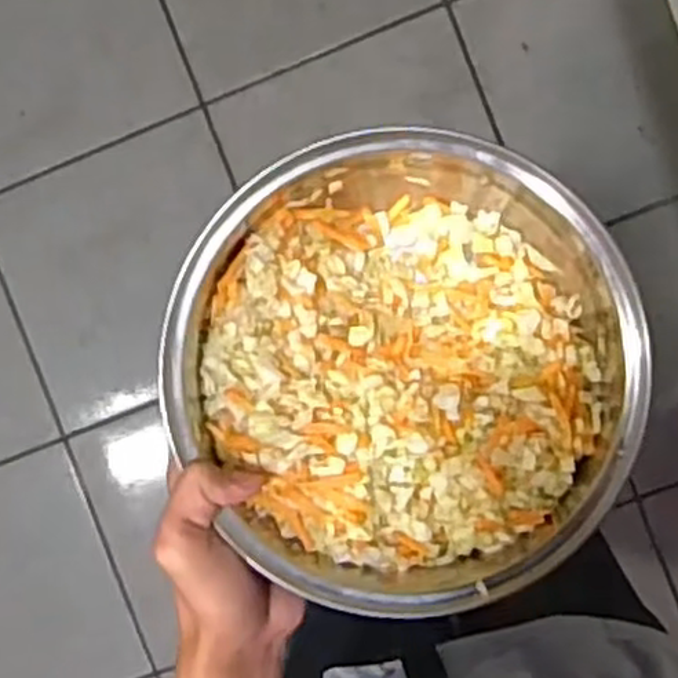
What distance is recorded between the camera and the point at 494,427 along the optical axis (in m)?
0.46

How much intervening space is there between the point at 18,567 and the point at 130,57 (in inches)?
32.97

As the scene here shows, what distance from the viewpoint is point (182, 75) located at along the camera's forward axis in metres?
1.43

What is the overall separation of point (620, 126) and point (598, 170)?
2.71 inches

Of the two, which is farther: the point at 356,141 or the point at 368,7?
the point at 368,7

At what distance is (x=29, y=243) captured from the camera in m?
1.45

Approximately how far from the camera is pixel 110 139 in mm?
1438

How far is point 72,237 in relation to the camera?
1.45m

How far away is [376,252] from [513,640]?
0.26 m

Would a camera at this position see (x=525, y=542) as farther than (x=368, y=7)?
No

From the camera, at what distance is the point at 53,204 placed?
1.44 meters

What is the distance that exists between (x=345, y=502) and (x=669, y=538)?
3.573ft

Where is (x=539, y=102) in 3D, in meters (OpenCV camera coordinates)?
(0.296, -0.348, 1.387)

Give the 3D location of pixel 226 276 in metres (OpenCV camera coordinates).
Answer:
(-0.054, -0.030, 0.459)

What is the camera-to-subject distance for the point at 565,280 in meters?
0.47

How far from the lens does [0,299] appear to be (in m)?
1.48

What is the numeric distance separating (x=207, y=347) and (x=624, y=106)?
41.96 inches

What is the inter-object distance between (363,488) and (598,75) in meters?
1.07

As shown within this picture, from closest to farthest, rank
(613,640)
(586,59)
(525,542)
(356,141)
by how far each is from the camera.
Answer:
(356,141)
(525,542)
(613,640)
(586,59)

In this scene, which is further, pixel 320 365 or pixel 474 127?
pixel 474 127

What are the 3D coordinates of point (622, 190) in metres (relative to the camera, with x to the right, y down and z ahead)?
(0.416, -0.218, 1.378)

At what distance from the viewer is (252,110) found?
1440 mm

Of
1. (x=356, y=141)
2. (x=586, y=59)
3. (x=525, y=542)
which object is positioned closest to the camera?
(x=356, y=141)
